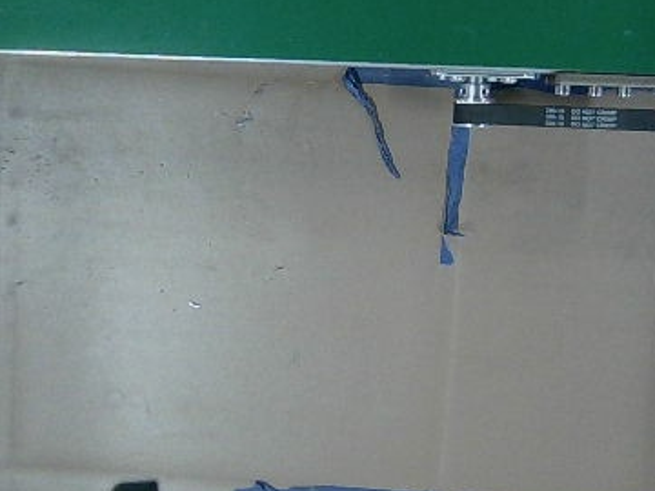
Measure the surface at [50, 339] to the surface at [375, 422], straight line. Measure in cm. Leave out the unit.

18.9

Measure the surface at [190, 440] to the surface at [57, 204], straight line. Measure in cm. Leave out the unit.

15.3

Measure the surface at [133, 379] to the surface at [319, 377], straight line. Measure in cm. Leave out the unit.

10.5

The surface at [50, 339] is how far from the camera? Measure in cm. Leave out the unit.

48.6

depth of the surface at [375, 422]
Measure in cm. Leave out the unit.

48.3

